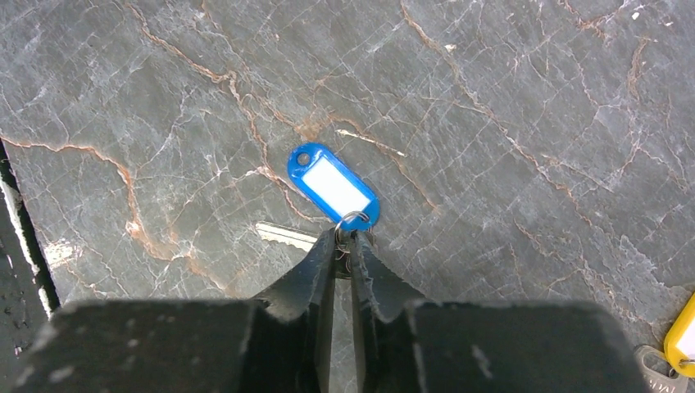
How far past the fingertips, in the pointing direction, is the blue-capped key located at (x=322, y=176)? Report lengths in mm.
around 26 millimeters
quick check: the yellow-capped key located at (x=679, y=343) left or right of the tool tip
right
